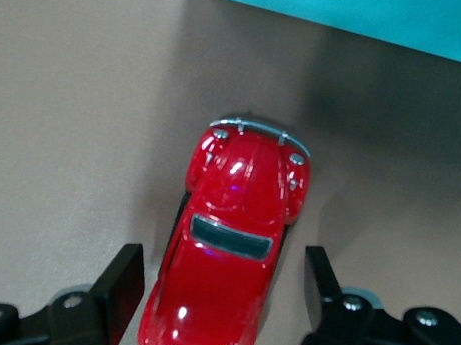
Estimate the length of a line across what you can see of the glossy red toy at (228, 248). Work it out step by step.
Actual span: about 4.1 cm
Edges: (171, 231), (276, 263)
Span in the image = sqrt((276 - 171)^2 + (263 - 231)^2) = 110 px
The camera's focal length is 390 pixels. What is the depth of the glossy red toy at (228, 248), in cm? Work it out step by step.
Distance from the camera = focal length * actual span / span in the image = 390 * 4.1 / 110 = 14.5 cm
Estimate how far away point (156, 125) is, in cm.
17.0
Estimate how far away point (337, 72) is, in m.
0.170
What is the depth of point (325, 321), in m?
0.103
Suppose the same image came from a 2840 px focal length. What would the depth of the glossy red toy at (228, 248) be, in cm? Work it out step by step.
Distance from the camera = focal length * actual span / span in the image = 2840 * 4.1 / 110 = 105.9 cm
